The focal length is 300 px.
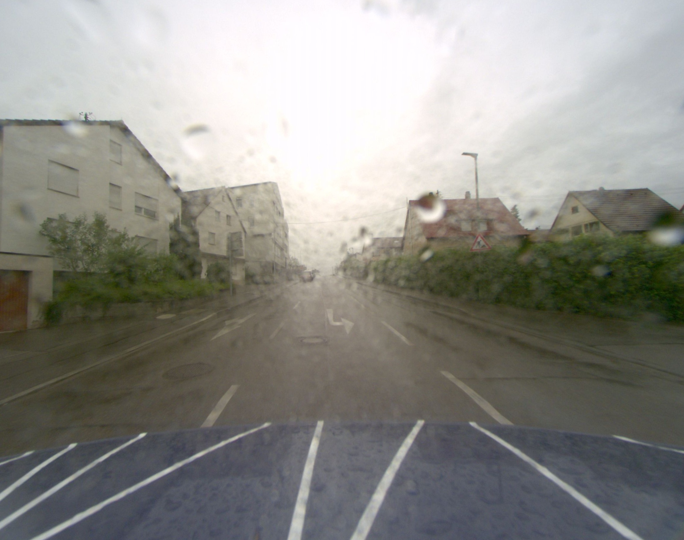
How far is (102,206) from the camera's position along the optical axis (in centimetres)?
1519

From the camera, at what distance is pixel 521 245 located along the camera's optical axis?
3195 cm

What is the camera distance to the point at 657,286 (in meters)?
9.54

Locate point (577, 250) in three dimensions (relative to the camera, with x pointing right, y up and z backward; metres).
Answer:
(7.42, 0.60, -9.98)

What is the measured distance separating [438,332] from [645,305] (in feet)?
22.2

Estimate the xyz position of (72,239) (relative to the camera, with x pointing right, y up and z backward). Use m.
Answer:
(-11.69, 1.32, -12.02)

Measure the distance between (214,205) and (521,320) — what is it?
31151 mm

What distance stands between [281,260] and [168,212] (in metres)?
35.2

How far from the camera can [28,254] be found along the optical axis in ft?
39.0

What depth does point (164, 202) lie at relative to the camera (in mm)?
19795

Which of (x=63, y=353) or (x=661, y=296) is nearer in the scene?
(x=63, y=353)

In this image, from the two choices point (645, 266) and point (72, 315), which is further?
point (72, 315)

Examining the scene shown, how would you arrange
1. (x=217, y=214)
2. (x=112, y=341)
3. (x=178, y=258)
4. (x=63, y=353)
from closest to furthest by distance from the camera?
1. (x=63, y=353)
2. (x=112, y=341)
3. (x=178, y=258)
4. (x=217, y=214)

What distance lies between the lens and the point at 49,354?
6.05 metres

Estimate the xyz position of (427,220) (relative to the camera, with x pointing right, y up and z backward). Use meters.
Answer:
(9.07, 5.34, -33.03)

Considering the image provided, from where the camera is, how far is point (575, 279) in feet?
32.5

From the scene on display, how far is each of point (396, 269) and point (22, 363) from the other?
902 inches

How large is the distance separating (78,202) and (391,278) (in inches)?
878

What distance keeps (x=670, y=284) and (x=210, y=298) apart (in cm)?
1801

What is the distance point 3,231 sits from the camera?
11098mm

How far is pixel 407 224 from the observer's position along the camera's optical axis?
37671 millimetres

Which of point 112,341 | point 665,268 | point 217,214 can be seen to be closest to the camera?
point 112,341
